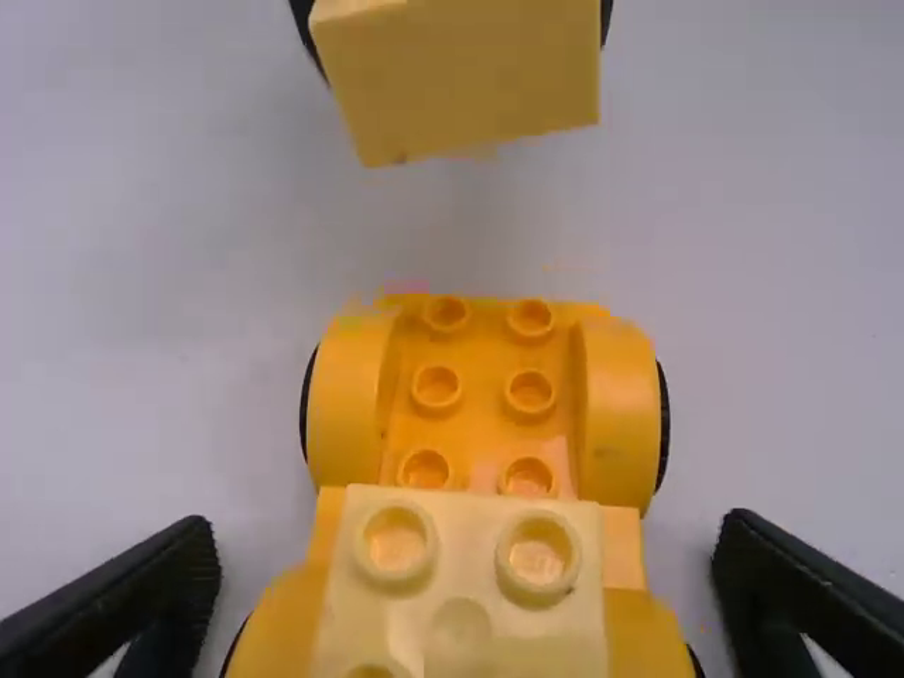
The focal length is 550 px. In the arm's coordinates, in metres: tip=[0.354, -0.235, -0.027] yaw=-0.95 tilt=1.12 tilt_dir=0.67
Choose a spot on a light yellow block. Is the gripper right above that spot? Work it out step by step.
Light yellow block: pixel (459, 572)
Where the gripper would land: (466, 544)
Error right in the image: about 0.002 m
Error up in the image: about -0.013 m
Image right, in the arm's axes = (cos(yaw), sin(yaw)) = (cos(-0.95), sin(-0.95)) = (0.582, -0.813)
Image up, in the arm's axes = (-sin(yaw), cos(yaw)) = (0.813, 0.582)
Move = error right * image right + error up * image up = 0.002 * (0.582, -0.813) + (-0.013) * (0.813, 0.582) = (-0.009, -0.009) m
Target = tip + move = (0.354, -0.235) + (-0.009, -0.009) = (0.345, -0.244) m
Distance to move = sqrt((-0.009)^2 + (-0.009)^2) = 0.013 m
Lined up (within 0.02 m)? 0.013 < 0.02, so yes
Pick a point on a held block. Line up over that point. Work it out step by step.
Held block: pixel (459, 69)
Where the gripper would land: (466, 544)
Error right in the image: about 0.004 m
Error up in the image: about 0.042 m
Image right, in the arm's axes = (cos(yaw), sin(yaw)) = (cos(-0.95), sin(-0.95)) = (0.582, -0.813)
Image up, in the arm's axes = (-sin(yaw), cos(yaw)) = (0.813, 0.582)
Move = error right * image right + error up * image up = 0.004 * (0.582, -0.813) + 0.042 * (0.813, 0.582) = (0.036, 0.021) m
Target = tip + move = (0.354, -0.235) + (0.036, 0.021) = (0.390, -0.214) m
Distance to move = sqrt(0.036^2 + 0.021^2) = 0.042 m
Lined up already (within 0.02 m)? 0.042 >= 0.02, so no
